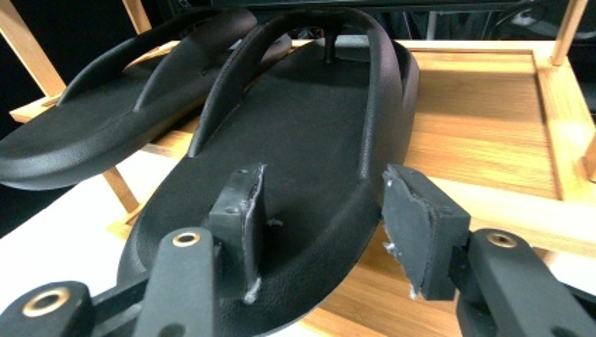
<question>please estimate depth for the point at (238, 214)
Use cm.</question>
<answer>6.9cm.</answer>
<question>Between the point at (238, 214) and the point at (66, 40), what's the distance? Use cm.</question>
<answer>134.8cm.</answer>
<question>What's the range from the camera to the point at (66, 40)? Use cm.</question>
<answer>105.8cm.</answer>
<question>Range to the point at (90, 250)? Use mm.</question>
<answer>401mm.</answer>
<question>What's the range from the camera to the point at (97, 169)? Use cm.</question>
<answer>18.1cm.</answer>
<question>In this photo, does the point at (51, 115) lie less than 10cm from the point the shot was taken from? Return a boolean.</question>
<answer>False</answer>
